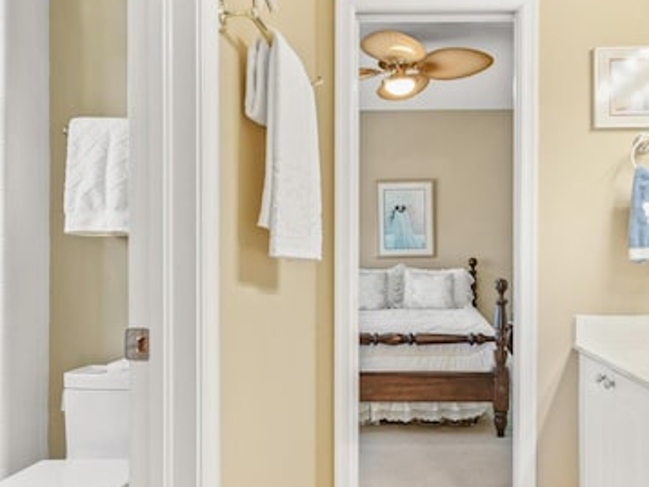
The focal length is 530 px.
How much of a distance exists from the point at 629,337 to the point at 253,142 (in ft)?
5.07

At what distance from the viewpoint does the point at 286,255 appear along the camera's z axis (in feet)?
4.51

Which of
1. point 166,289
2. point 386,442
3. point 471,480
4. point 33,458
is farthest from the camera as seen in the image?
point 386,442

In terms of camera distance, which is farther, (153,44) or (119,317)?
(119,317)

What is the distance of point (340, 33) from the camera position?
2.15m

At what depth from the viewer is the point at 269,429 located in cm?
151

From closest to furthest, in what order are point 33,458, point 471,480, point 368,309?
1. point 33,458
2. point 471,480
3. point 368,309

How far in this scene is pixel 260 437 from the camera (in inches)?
56.4

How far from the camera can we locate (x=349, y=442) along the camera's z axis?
6.78ft

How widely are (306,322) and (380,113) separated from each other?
4.06m

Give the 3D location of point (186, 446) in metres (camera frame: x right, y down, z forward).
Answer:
(-0.26, 0.40, 1.07)

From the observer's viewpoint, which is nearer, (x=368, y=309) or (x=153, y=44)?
(x=153, y=44)

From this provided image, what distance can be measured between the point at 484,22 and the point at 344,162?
2.72 feet

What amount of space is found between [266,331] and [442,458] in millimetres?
2053

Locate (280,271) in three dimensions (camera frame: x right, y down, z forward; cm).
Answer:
(-12, 9, 165)

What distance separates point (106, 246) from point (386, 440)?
7.04 ft

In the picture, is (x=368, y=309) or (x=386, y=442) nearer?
(x=386, y=442)

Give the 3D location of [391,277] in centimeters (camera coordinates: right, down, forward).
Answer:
(70, 34, 528)

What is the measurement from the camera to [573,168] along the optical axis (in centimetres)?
195

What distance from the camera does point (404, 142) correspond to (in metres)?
5.59

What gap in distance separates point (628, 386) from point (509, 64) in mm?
3623

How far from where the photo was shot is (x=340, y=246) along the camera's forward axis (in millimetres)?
2119

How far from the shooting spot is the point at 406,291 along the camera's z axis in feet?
16.7
